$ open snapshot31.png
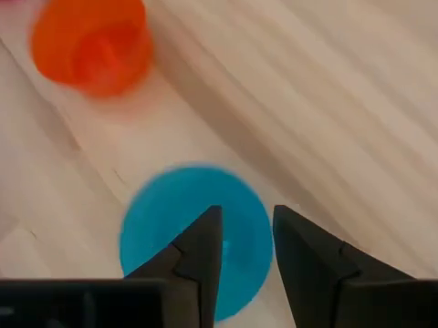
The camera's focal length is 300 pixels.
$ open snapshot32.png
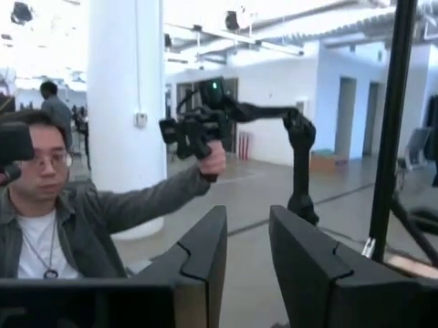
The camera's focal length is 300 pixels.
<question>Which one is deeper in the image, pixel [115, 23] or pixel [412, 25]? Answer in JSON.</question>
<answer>{"result": "pixel [115, 23]"}</answer>
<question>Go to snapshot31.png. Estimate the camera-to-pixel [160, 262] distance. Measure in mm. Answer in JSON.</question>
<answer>{"result_mm": 65}</answer>
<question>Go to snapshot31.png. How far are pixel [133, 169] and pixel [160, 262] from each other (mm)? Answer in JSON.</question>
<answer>{"result_mm": 224}</answer>
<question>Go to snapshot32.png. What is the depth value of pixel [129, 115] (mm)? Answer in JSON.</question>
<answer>{"result_mm": 2538}</answer>
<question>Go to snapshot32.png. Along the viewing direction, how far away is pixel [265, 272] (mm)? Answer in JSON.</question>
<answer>{"result_mm": 2355}</answer>
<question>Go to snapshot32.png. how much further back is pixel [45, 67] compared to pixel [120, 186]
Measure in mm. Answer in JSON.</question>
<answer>{"result_mm": 2075}</answer>
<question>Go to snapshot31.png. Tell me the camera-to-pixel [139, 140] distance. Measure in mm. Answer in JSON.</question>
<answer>{"result_mm": 284}</answer>
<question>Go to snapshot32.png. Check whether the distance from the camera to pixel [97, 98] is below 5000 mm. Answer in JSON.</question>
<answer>{"result": true}</answer>
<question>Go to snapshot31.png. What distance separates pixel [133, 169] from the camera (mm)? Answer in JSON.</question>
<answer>{"result_mm": 279}</answer>
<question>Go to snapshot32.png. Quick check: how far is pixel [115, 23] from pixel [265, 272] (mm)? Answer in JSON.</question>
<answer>{"result_mm": 2353}</answer>
